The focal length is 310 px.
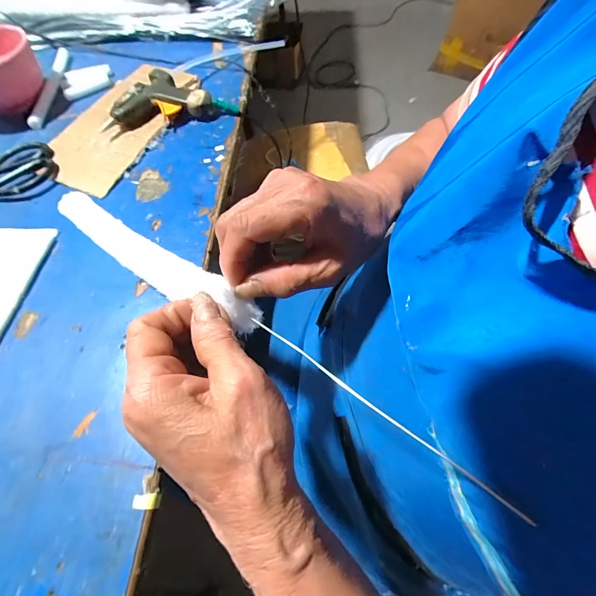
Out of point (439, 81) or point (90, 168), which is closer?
point (90, 168)

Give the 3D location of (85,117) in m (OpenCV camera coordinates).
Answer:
(-0.324, -0.274, 0.470)

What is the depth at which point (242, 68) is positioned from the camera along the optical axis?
1.726ft

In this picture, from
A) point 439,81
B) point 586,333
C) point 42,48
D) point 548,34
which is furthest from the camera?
point 439,81

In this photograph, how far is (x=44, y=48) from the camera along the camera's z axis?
1.946 feet

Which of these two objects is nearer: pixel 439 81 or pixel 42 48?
pixel 42 48

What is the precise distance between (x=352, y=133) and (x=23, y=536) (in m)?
0.842

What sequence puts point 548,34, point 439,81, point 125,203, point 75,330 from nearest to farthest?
point 548,34
point 75,330
point 125,203
point 439,81

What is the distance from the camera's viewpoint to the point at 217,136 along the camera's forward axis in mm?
446

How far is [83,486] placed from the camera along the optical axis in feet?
0.801

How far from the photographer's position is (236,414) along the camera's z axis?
0.409 feet

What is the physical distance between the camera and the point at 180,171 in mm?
411

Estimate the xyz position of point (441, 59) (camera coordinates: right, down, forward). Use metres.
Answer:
(0.698, -1.159, 1.503)

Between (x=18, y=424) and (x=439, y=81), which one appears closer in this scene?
(x=18, y=424)

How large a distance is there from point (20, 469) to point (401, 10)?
8.582ft

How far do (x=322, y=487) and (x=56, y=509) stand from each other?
0.693ft

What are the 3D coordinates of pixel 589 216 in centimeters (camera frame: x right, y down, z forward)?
(12.1, -3.4, 12.9)

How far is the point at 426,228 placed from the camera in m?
0.175

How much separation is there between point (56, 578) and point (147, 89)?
0.553 meters

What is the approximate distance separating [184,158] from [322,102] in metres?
1.379

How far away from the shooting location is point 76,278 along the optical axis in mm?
343

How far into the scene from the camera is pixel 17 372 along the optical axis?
29.4cm

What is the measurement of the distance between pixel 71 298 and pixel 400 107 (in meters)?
1.612
